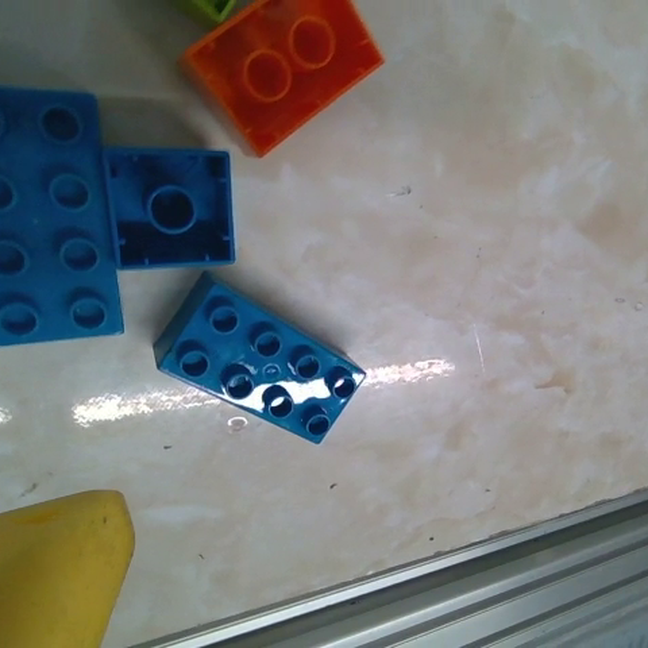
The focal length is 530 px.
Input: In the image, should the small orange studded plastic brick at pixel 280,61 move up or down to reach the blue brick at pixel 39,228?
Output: down
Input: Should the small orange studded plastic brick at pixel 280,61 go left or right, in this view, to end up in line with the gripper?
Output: right
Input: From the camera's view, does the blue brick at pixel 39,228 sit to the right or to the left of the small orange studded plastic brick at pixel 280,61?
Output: left
